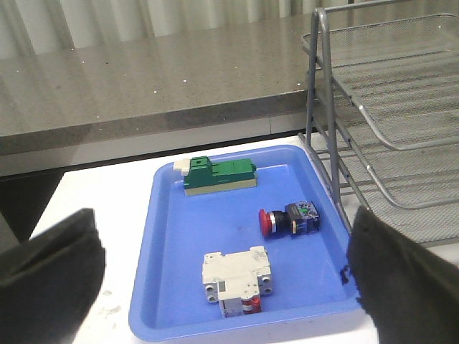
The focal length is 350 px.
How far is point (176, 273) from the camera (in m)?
0.45
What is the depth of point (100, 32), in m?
1.19
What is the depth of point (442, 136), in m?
0.36
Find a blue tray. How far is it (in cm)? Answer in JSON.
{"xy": [185, 227], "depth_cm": 51.8}
